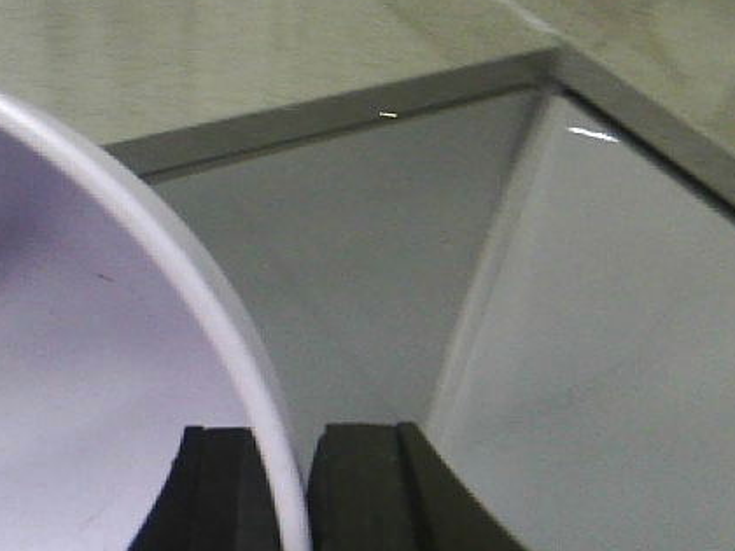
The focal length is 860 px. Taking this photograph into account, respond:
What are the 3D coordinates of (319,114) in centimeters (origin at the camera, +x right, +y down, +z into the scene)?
(-4.3, -14.4, 76.9)

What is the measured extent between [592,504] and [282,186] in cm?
56.5

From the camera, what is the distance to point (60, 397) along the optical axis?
16.1cm

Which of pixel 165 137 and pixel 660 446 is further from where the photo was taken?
pixel 660 446

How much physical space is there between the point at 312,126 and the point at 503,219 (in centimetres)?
35.0

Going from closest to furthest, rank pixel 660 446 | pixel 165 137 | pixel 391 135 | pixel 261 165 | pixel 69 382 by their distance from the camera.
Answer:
pixel 69 382, pixel 165 137, pixel 261 165, pixel 391 135, pixel 660 446

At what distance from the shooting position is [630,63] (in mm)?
864

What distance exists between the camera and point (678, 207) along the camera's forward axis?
837 millimetres

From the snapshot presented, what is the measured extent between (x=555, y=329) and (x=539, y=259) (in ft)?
0.279

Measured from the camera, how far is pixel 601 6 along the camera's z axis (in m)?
0.953

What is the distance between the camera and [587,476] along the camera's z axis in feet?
3.518

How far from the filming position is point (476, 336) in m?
1.181

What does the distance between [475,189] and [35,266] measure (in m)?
0.868

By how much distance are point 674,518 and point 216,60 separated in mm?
678

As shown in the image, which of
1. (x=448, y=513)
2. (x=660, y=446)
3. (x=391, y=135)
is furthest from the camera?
(x=660, y=446)

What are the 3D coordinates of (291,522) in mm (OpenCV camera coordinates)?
(-8, 27, 94)

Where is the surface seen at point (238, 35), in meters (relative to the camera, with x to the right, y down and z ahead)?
(-0.123, -0.230, 0.821)

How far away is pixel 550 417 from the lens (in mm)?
1097

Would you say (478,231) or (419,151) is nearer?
(419,151)

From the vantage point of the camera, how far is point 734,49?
2.983ft

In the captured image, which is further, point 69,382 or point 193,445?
point 69,382

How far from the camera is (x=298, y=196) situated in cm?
83.9
